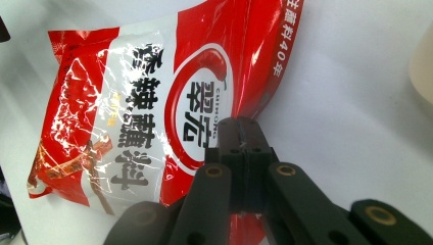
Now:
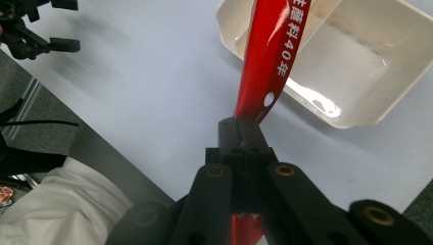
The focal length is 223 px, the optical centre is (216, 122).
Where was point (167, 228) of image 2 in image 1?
on the gripper
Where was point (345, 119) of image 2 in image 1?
out of view
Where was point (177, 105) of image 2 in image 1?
hidden
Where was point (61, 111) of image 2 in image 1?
hidden
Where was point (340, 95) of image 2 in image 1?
out of view
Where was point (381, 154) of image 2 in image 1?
out of view
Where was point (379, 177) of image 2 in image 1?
out of view
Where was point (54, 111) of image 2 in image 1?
hidden
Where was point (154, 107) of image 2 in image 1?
hidden
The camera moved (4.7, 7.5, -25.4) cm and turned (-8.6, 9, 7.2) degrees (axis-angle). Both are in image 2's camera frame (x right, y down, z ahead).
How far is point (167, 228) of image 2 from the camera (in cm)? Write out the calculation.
In image 1: it moves with the camera, so can't triangulate
Estimated depth ≈ 5.3 cm
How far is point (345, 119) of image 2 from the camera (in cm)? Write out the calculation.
In image 1: out of view, so can't triangulate
Estimated depth ≈ 32.1 cm
